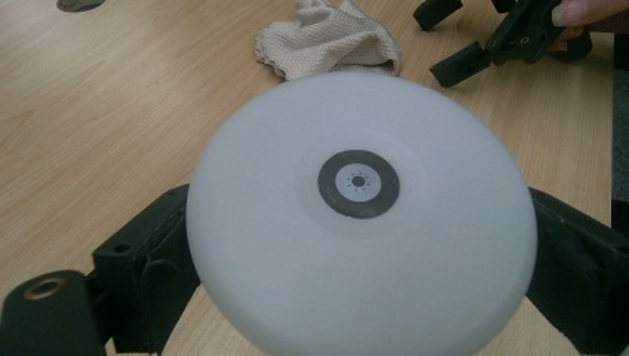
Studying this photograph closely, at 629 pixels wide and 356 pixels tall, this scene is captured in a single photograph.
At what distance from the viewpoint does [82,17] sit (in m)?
0.322

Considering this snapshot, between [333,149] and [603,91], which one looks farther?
[603,91]

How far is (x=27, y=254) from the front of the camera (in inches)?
7.32

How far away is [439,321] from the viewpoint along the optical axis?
54 millimetres

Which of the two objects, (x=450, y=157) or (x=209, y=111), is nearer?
(x=450, y=157)

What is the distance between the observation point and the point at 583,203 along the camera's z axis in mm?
215

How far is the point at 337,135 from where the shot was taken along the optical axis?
0.073m

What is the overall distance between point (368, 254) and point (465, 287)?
0.058 feet

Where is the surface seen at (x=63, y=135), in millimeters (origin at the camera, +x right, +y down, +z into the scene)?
(-186, -31, 236)

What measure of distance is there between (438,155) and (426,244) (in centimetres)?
2.1

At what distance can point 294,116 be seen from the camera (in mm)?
76

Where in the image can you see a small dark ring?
(358, 183)

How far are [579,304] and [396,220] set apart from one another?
0.041m

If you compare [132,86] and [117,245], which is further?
[132,86]

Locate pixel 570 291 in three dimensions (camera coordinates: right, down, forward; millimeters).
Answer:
(53, 23, 65)

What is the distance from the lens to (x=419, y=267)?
58 millimetres

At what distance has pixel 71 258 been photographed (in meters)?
0.185

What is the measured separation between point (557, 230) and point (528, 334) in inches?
5.36
